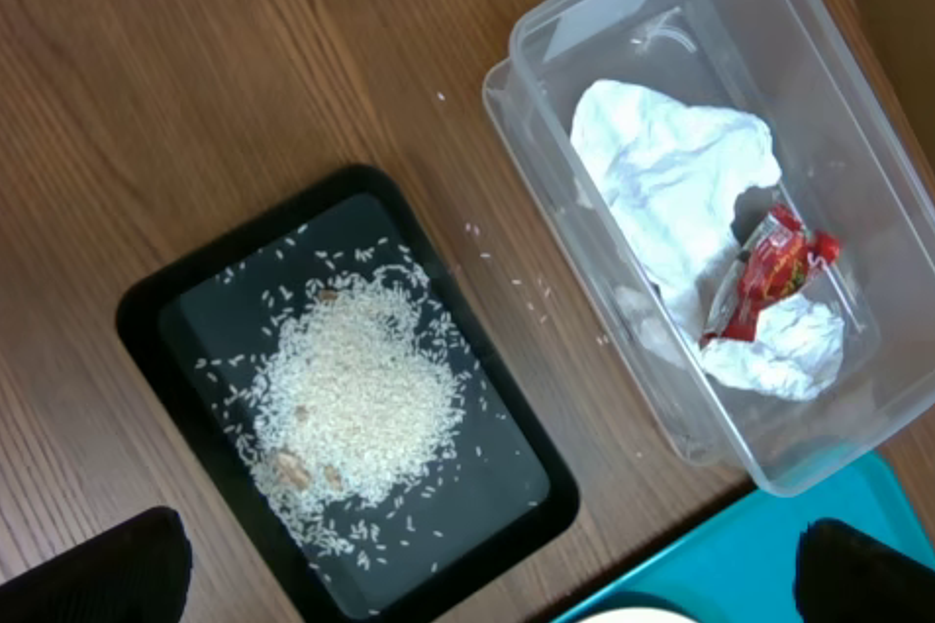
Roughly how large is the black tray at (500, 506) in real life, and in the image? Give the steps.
Actual size ≈ 28.8 cm
Edges: (237, 229), (470, 592)
Apparent size = √((470 − 237)² + (592 − 229)²) = 431 px
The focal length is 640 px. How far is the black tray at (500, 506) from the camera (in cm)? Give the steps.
Distance = focal length × actual size / apparent size = 640 × 28.8 / 431 = 42.8 cm
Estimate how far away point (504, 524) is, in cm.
44.1
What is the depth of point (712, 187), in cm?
44.1
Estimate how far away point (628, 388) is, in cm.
46.0
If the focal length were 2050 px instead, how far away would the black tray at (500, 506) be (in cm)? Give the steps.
Distance = focal length × actual size / apparent size = 2050 × 28.8 / 431 = 137.0 cm
